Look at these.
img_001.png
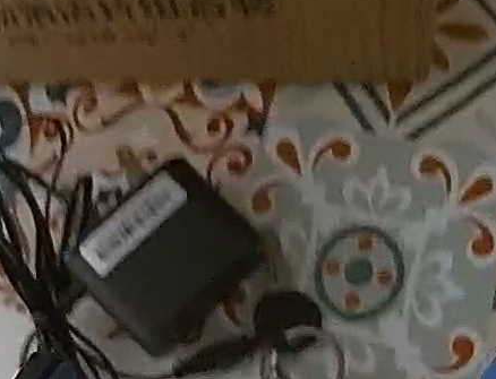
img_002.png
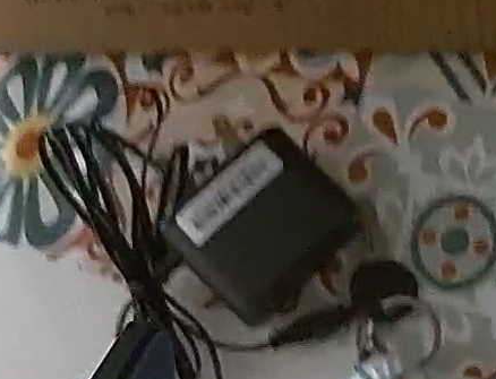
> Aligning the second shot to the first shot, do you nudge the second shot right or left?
left
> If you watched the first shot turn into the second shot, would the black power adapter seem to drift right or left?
right
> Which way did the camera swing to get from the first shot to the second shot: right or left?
left
